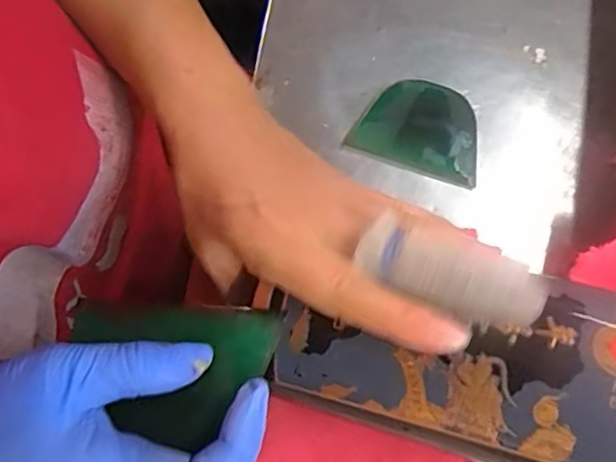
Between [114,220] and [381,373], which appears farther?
[114,220]

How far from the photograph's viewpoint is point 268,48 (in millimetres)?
405

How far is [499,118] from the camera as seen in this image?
0.40 m

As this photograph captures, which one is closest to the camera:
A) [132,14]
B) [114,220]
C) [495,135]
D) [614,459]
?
[614,459]

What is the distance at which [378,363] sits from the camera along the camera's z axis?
0.24 meters

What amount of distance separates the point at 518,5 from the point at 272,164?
0.25 metres

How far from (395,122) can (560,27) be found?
133mm

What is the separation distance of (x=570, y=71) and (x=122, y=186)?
11.51 inches

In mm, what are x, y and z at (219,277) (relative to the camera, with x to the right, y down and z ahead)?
(-39, 21, 273)

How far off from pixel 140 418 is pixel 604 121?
33.4 cm

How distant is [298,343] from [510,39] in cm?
27.4

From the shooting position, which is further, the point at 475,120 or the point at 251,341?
the point at 475,120

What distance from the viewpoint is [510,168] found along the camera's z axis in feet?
1.29

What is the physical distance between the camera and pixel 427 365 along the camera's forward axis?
0.763 ft

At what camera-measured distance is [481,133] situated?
0.40 meters

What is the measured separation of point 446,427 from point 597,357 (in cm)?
5.9

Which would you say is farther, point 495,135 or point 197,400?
point 495,135

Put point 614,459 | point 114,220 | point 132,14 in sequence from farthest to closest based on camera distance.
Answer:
point 114,220 > point 132,14 > point 614,459

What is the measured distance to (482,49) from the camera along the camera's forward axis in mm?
412

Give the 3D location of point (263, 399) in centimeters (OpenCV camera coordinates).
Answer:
(-1.6, 6.2, 22.4)

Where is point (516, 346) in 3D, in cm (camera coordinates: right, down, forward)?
(7.4, 4.1, 22.6)

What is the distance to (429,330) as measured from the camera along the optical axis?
0.728 feet

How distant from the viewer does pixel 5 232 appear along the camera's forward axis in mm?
247
